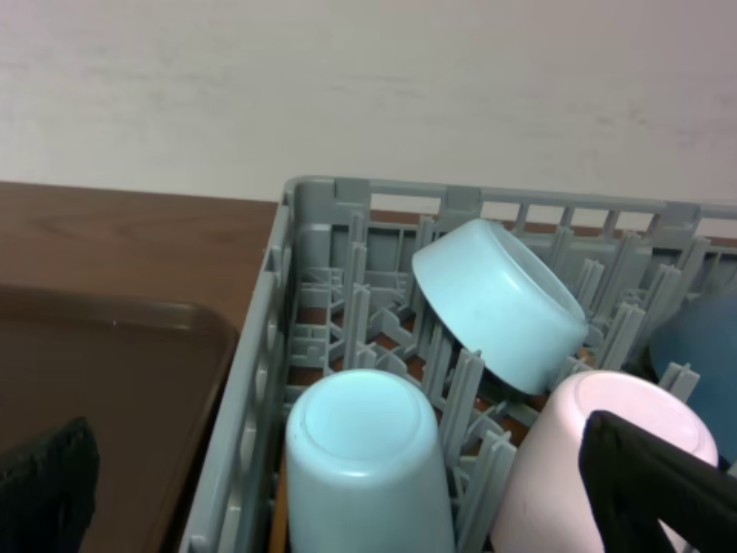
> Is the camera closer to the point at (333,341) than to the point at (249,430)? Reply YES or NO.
NO.
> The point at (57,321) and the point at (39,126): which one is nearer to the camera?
The point at (57,321).
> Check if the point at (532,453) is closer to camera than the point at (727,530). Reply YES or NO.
NO.
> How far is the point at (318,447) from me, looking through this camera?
17.7 cm.
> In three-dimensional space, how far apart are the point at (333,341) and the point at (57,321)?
21.6 cm.
